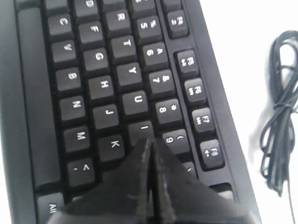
Seen from the camera, the keyboard at (x=93, y=60) lies at a depth of 6 inches.
In the gripper's camera frame, the direction toward the keyboard at (x=93, y=60) is up.
